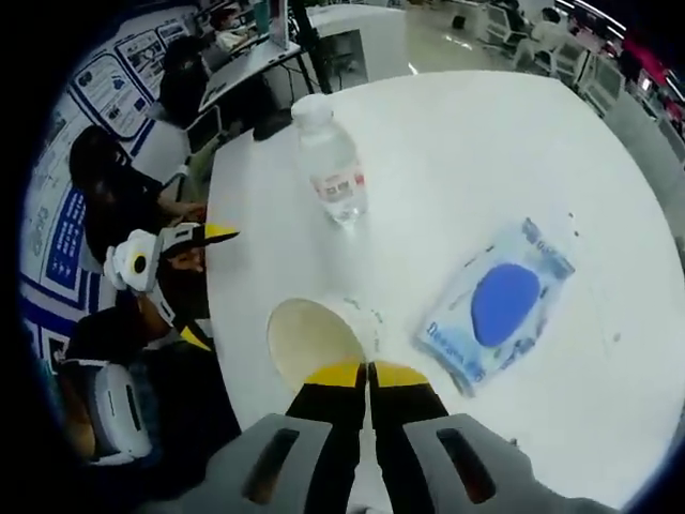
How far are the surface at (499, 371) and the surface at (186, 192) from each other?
220.7cm
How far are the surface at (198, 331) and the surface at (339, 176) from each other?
26.1cm
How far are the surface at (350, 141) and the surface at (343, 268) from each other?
15.4cm
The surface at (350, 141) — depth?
18.6cm
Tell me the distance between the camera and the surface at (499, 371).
21.0cm
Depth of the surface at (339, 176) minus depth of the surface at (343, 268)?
-8.3cm
